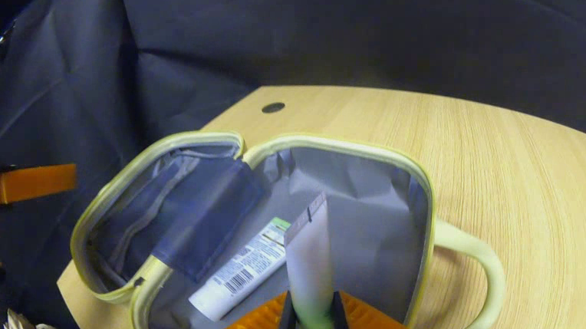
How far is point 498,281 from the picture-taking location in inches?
4.62

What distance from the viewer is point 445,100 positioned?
0.41 metres

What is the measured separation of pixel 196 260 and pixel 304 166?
0.17 metres

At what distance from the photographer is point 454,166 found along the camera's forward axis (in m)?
0.28

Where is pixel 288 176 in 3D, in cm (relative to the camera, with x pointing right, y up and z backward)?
(-0.5, -1.7, -30.5)

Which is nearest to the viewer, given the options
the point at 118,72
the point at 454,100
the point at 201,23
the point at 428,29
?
the point at 428,29

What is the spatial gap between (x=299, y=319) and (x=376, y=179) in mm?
182

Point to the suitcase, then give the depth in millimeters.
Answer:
[353,159], 254 millimeters

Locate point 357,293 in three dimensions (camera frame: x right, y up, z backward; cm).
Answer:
(5.6, -12.7, -18.2)

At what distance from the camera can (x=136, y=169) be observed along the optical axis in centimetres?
33.9

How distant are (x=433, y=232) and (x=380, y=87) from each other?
16.69 inches

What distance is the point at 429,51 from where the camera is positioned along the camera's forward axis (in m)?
0.35

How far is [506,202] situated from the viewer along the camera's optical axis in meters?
0.21

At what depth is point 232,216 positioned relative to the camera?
0.24 meters

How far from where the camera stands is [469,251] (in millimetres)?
152

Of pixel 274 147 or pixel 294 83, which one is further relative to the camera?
pixel 294 83

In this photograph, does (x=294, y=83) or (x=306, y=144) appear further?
(x=294, y=83)

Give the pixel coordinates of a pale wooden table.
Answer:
[544, 213]

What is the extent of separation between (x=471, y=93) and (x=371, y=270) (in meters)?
0.42

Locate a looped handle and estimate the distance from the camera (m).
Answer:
(481, 283), 0.155 m
